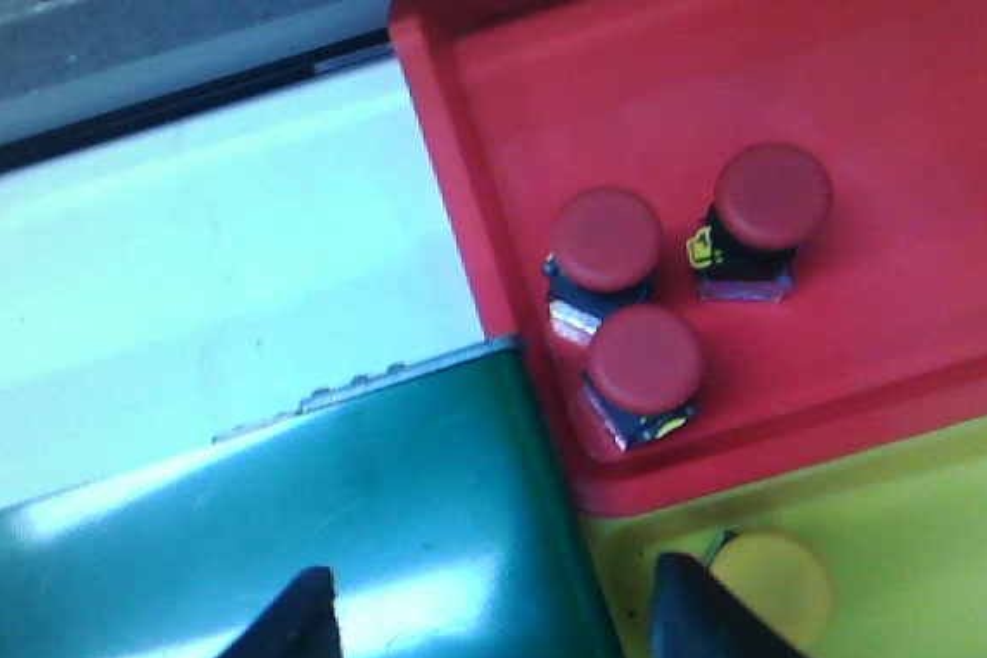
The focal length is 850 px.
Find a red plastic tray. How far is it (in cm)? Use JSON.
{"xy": [911, 332], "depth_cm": 34.7}
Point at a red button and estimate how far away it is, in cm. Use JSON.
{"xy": [645, 361], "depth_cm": 27.7}
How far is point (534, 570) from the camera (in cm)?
27.6
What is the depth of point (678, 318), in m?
0.279
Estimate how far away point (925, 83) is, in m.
0.368
